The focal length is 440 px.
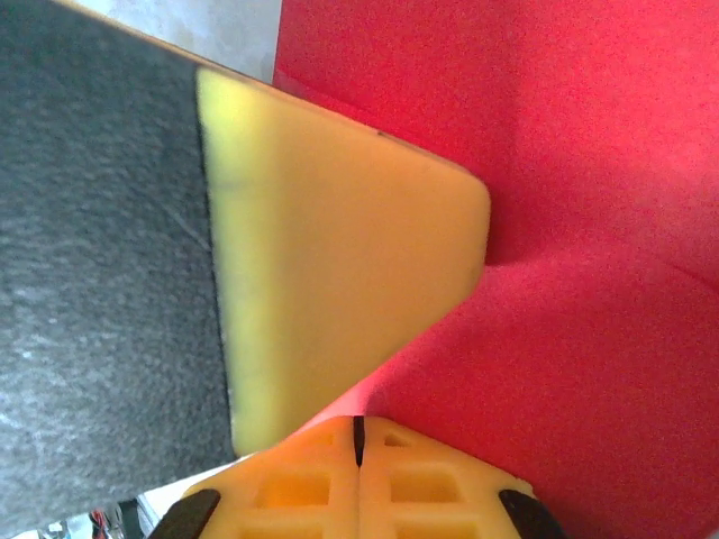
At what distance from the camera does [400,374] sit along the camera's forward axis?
3.21 inches

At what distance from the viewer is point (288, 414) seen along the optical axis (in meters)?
0.043

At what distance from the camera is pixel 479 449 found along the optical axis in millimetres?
72

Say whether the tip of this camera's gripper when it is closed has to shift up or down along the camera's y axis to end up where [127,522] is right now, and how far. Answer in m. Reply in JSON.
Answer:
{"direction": "down", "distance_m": 0.134}

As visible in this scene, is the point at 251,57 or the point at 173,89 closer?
the point at 173,89

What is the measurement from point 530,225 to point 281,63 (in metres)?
0.058

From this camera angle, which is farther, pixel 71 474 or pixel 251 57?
pixel 251 57

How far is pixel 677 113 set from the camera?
0.045 meters

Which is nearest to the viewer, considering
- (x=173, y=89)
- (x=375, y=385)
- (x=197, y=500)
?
(x=173, y=89)

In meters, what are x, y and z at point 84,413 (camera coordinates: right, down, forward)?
(-0.025, 0.013, 0.039)

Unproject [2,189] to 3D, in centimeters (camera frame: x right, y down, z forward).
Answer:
(-2.6, -0.6, 3.2)

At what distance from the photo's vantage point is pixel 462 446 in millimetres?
75

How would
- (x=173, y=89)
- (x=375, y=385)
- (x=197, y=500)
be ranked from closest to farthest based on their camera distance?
(x=173, y=89) → (x=197, y=500) → (x=375, y=385)

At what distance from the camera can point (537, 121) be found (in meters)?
0.055

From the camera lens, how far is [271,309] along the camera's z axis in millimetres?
38

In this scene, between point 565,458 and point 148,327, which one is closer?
point 148,327

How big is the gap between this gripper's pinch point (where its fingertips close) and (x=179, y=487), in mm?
158

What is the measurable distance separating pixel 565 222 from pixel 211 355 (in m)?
0.044

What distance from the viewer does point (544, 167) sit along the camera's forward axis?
0.055m

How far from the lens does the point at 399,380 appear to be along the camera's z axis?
8.2cm

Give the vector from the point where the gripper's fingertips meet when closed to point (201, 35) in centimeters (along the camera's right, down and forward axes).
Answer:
(-3.8, -9.2, 1.0)

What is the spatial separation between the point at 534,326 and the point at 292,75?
0.063m

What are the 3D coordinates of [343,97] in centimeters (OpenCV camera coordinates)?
(-0.3, -3.1, 7.6)

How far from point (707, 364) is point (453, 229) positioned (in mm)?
31

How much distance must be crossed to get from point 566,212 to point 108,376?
0.174 ft

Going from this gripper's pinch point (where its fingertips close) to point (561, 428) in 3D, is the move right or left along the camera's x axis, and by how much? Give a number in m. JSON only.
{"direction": "right", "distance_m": 0.028}

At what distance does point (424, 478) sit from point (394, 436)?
0.036ft
